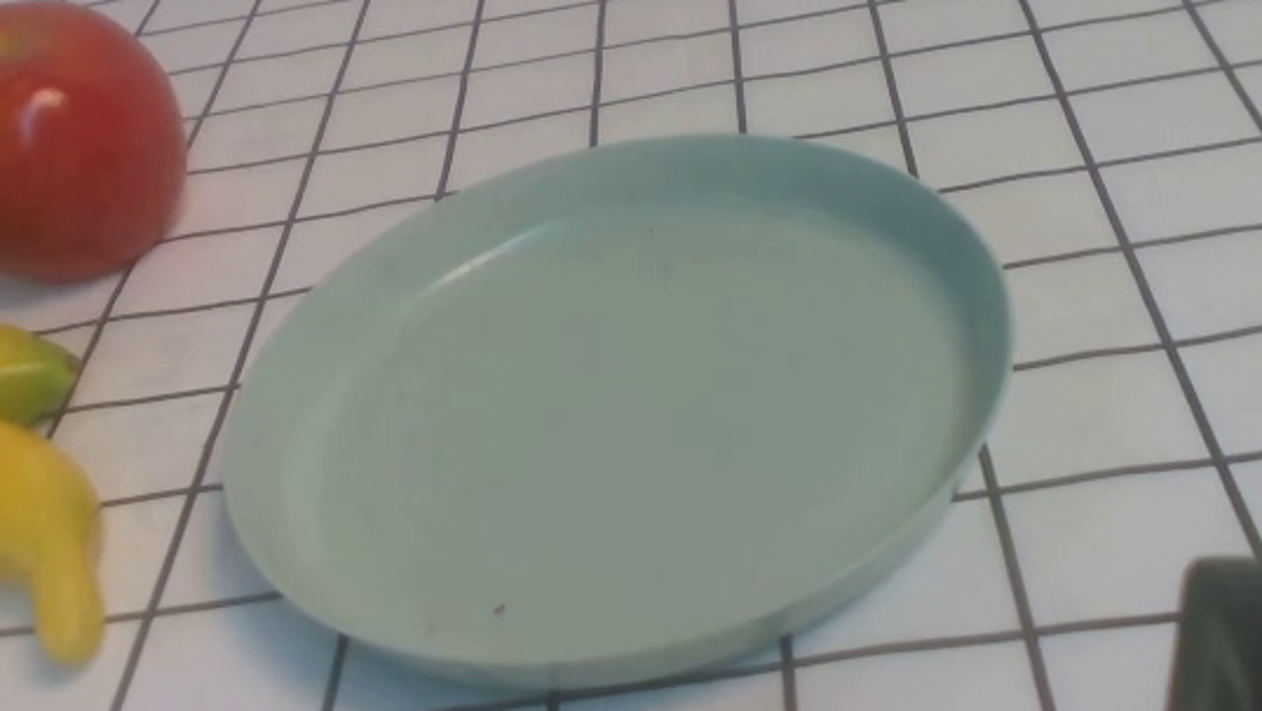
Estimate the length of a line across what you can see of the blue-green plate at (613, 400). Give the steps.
Physical size ≈ 19.6 cm
Edge pixels: (231, 512), (1009, 317)
Size in the image = √((1009 − 231)² + (512 − 317)²) = 802 px
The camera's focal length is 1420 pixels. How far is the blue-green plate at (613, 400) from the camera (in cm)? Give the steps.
Depth = focal length × physical size ÷ size in the image = 1420 × 19.6 ÷ 802 = 34.7 cm
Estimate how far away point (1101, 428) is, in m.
0.345
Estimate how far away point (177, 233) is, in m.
0.476
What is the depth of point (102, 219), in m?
0.446
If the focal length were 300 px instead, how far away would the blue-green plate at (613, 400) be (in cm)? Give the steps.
Depth = focal length × physical size ÷ size in the image = 300 × 19.6 ÷ 802 = 7.3 cm
